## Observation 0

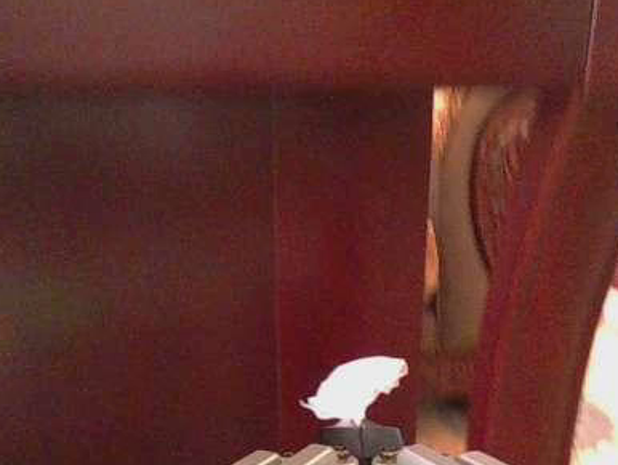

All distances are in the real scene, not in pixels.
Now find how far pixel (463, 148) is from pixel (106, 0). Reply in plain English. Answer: The straight-line distance between pixel (106, 0) and pixel (463, 148) is 92.7 cm.
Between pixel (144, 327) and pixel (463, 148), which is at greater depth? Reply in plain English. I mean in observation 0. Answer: Measured from the camera, the farther of pixel (144, 327) and pixel (463, 148) is pixel (463, 148).
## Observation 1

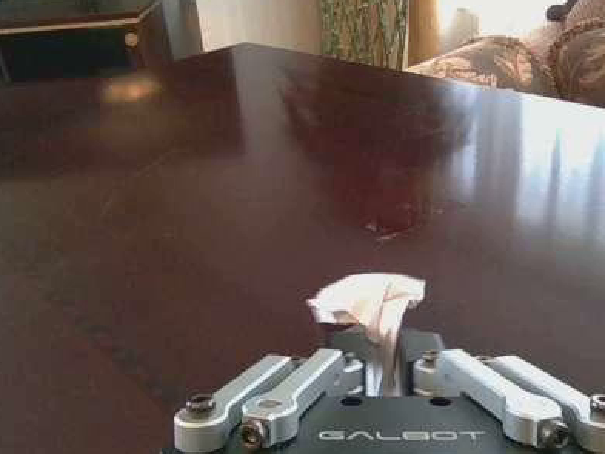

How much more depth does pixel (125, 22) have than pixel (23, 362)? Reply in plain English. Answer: The range offset of pixel (125, 22) beyond pixel (23, 362) is 182.6 cm.
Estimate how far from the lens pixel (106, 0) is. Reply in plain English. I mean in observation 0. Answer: The camera is separated from pixel (106, 0) by 26.0 cm.
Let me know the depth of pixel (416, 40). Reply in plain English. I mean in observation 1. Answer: As far as I can tell, pixel (416, 40) is 258.2 cm from the camera.
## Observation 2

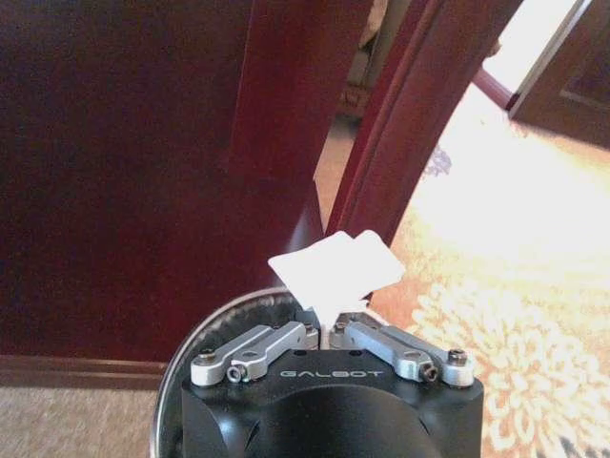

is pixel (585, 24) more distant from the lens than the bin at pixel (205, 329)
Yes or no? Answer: yes
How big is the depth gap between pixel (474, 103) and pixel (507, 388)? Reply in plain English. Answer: Subtracting the depth of pixel (507, 388) from that of pixel (474, 103) gives 114.5 cm.
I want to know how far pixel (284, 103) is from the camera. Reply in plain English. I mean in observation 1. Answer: Pixel (284, 103) is at a depth of 50.4 cm.
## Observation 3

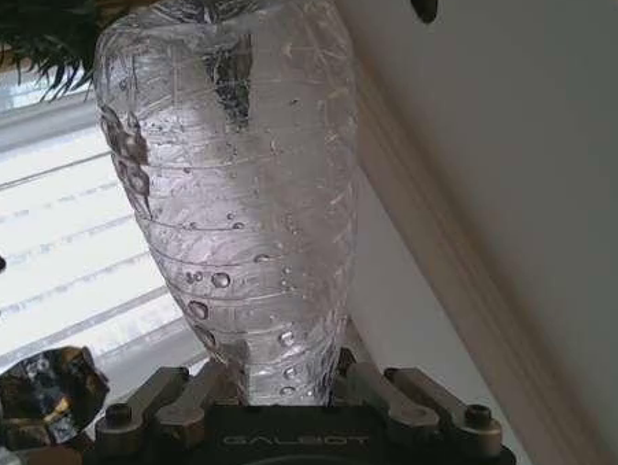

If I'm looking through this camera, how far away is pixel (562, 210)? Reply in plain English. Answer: From the viewpoint of this photo, pixel (562, 210) is 188.2 cm away.
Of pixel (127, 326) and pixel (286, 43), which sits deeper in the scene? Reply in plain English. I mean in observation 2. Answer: Of the pair pixel (127, 326) and pixel (286, 43), the one farther out is pixel (286, 43).
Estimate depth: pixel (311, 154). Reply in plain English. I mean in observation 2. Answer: Pixel (311, 154) sits 75.2 cm from the camera.
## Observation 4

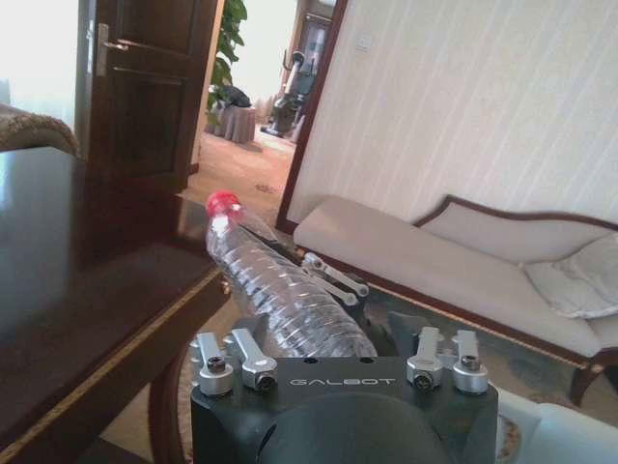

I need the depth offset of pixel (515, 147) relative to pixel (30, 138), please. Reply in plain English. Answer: The extra depth of pixel (515, 147) over pixel (30, 138) is 95.9 cm.
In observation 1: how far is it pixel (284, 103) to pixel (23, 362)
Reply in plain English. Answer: The distance of pixel (284, 103) from pixel (23, 362) is about 31.5 cm.
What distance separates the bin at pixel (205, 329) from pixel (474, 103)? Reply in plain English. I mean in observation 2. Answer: The Euclidean distance from the bin at pixel (205, 329) to pixel (474, 103) measures 187.5 cm.
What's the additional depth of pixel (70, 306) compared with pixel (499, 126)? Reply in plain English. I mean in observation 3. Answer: The range offset of pixel (70, 306) beyond pixel (499, 126) is 43.0 cm.
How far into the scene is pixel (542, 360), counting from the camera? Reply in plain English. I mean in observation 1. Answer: Measured from the camera, pixel (542, 360) is 21.8 cm away.
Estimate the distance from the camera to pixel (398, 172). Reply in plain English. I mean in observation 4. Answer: The camera is separated from pixel (398, 172) by 225.3 cm.
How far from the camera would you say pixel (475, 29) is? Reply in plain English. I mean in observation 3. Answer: The z-distance from the camera to pixel (475, 29) is 187.9 cm.
